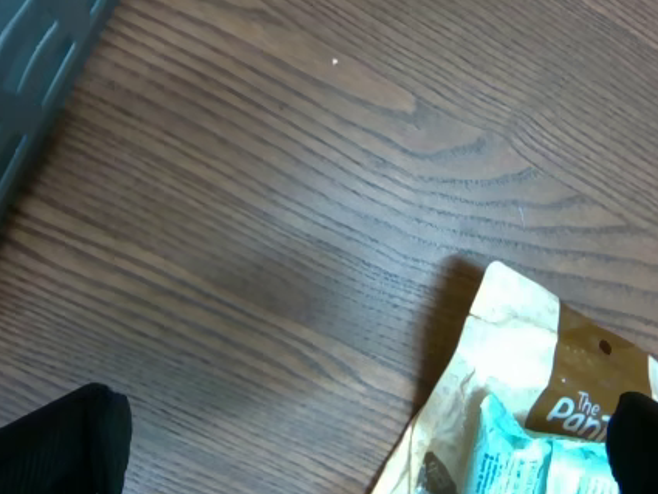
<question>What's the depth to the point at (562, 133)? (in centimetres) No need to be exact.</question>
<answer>25 cm</answer>
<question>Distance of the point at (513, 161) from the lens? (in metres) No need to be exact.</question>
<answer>0.25 m</answer>
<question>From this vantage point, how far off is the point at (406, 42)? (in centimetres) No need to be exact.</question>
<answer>24 cm</answer>
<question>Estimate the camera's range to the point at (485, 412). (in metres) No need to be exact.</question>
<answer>0.21 m</answer>
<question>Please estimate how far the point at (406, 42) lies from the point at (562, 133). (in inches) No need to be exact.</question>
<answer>4 in</answer>
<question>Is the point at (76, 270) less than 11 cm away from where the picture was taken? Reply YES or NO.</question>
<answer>NO</answer>
